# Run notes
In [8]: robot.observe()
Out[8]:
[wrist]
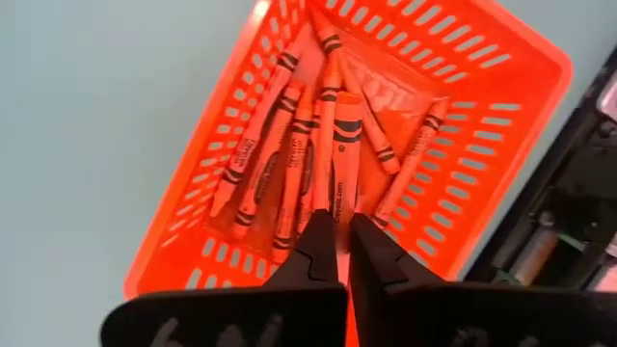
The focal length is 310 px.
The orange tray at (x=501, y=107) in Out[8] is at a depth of 13.6 cm.
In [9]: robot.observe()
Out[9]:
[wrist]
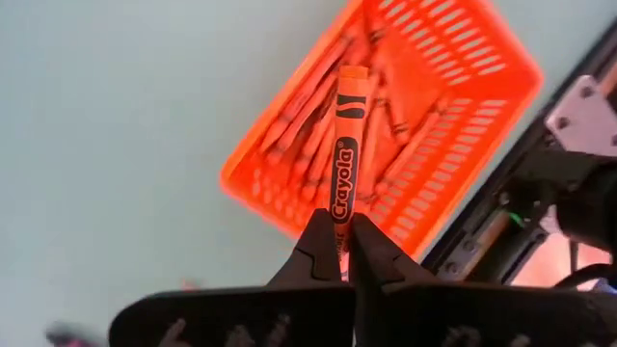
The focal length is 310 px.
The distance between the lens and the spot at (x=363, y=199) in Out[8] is 17.0 cm.
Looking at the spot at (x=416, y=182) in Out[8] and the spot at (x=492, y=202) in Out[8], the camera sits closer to the spot at (x=492, y=202) in Out[8].
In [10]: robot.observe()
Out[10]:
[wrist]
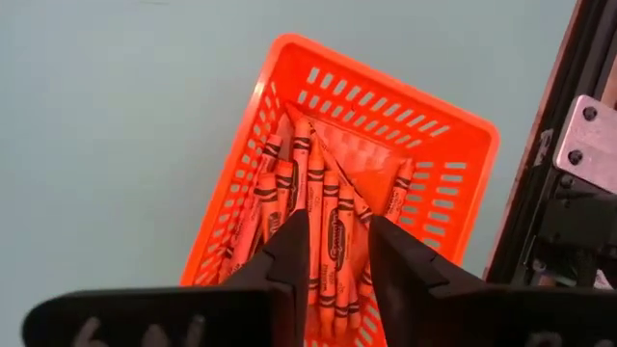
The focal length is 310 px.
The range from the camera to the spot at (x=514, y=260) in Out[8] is 17.8 cm.
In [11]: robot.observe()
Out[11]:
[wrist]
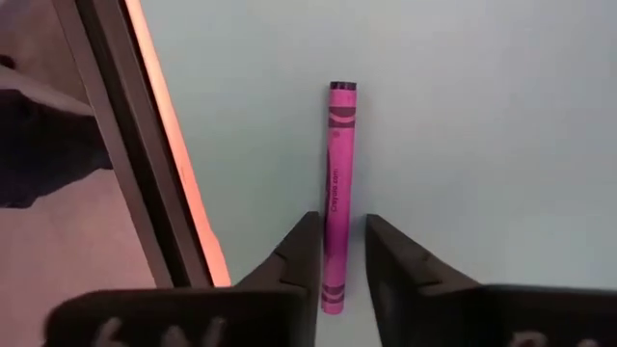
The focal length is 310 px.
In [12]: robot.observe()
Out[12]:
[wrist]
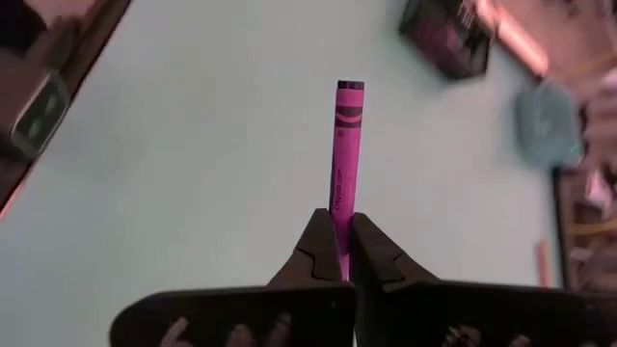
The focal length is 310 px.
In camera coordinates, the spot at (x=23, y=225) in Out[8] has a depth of 14.7 cm.
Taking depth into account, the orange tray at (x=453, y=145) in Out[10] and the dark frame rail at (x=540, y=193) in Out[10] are 8.2 cm apart.
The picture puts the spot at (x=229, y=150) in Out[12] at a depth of 26.9 cm.
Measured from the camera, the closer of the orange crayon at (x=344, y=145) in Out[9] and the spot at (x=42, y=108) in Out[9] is the orange crayon at (x=344, y=145) in Out[9].
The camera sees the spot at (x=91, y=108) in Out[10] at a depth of 17.1 cm.
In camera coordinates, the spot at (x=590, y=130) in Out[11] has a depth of 9.9 cm.
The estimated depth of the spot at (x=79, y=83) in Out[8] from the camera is 14.2 cm.
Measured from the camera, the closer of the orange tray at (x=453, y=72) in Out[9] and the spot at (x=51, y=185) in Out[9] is the spot at (x=51, y=185) in Out[9].
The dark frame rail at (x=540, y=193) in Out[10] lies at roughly 19.6 cm from the camera.
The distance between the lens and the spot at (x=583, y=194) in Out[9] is 18.3 cm.
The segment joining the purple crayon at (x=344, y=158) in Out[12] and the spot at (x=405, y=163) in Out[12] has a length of 32.4 cm.
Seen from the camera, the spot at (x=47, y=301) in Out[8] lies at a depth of 15.3 cm.
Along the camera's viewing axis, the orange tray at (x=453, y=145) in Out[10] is 16.3 cm out.
